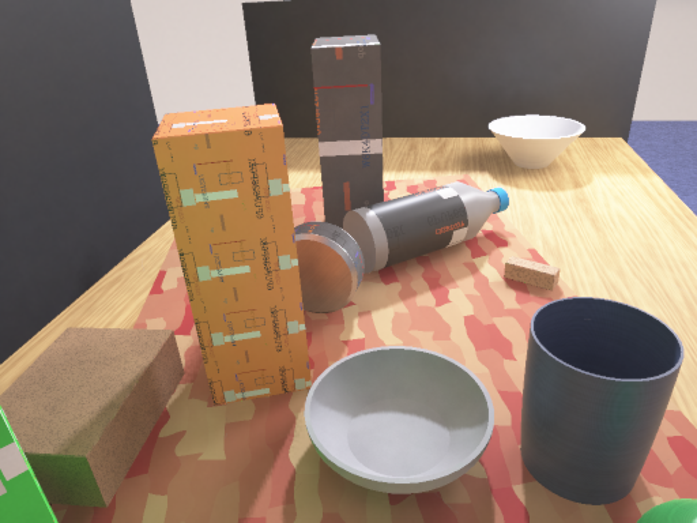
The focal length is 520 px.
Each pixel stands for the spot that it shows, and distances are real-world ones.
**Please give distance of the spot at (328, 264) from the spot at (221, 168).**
17cm

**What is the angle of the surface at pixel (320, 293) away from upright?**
0°

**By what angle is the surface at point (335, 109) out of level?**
90°

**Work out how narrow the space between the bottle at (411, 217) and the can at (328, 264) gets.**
3cm

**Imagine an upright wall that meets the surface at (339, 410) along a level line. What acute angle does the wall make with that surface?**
57°

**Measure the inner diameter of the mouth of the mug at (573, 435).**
8cm

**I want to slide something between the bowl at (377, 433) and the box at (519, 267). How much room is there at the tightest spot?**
18cm

